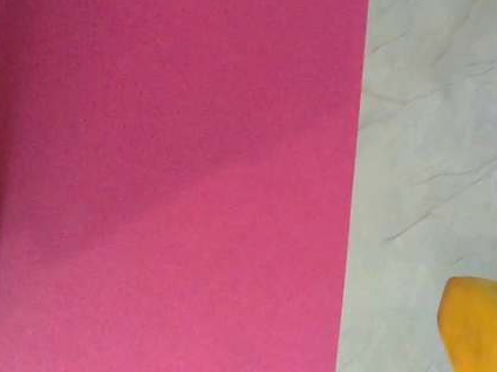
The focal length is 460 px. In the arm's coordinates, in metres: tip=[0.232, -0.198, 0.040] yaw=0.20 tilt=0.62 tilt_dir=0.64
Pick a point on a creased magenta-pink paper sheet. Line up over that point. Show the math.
Creased magenta-pink paper sheet: at (99, 57)
Where the gripper would land: (153, 257)
Gap right in the image ~ -0.012 m
Gap up in the image ~ 0.048 m
Image right, in the arm's axes = (cos(yaw), sin(yaw)) = (cos(0.20), sin(0.20)) = (0.980, 0.199)
Image up, in the arm's axes = (-sin(yaw), cos(yaw)) = (-0.199, 0.980)
Move = gap right * image right + gap up * image up = -0.012 * (0.980, 0.199) + 0.048 * (-0.199, 0.980) = (-0.021, 0.045) m
New position = tip + move = (0.232, -0.198) + (-0.021, 0.045) = (0.211, -0.153) m
Length of the move = sqrt((-0.021)**2 + 0.045**2) = 0.050 m
Already lined up (within 0.02 m)? 0.050 >= 0.02, so no
